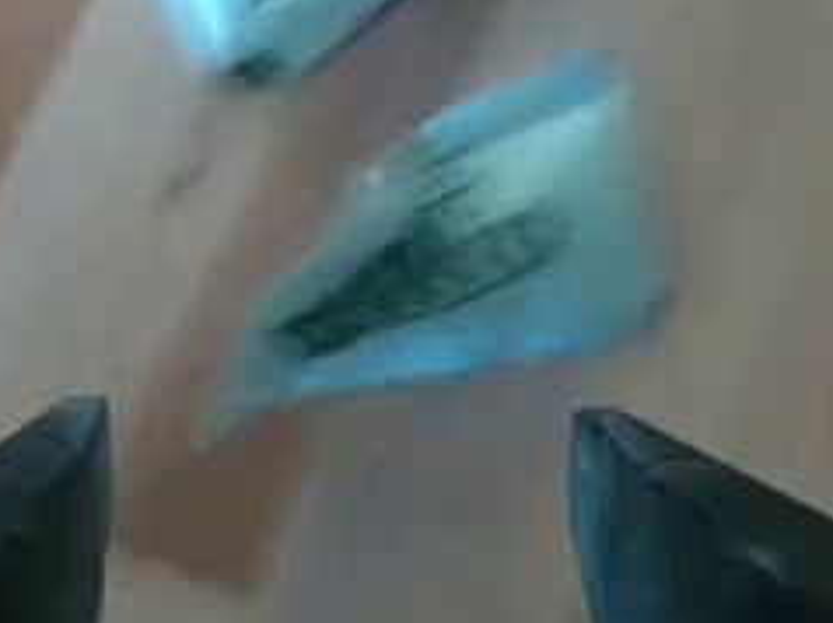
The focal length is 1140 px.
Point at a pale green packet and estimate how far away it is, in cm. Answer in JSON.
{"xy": [481, 264], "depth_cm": 12.5}
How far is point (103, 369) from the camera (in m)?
0.124
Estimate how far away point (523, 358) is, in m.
0.127
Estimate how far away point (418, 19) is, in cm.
13.3
